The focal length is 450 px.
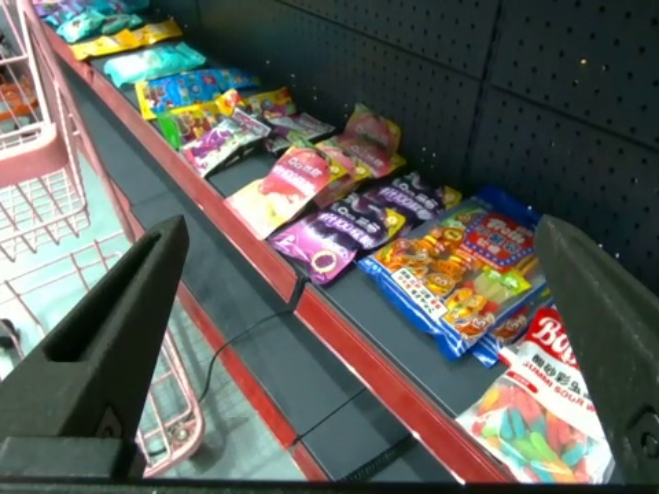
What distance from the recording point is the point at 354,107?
0.815m

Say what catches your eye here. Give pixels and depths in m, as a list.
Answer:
- candy bags (463, 268): 0.527 m

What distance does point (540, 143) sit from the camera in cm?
56.0

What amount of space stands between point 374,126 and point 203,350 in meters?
0.630

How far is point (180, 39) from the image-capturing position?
48.41 inches

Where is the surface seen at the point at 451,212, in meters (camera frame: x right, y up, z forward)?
(0.161, 0.045, 0.599)

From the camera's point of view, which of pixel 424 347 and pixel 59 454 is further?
pixel 424 347

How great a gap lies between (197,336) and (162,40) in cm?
78.2

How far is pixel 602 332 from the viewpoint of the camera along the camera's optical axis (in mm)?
98

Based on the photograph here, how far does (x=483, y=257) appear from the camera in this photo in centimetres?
53.7

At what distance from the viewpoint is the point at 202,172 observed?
2.404ft

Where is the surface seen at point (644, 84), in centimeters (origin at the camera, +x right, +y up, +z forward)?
(30.5, 15.7, 44.1)

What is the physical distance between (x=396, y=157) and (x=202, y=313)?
591mm

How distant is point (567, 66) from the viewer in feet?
1.608

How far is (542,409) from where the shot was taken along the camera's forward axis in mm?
419

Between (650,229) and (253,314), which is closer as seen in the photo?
(650,229)

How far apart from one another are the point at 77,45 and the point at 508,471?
129.7cm

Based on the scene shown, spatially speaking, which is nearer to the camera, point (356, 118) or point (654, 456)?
point (654, 456)
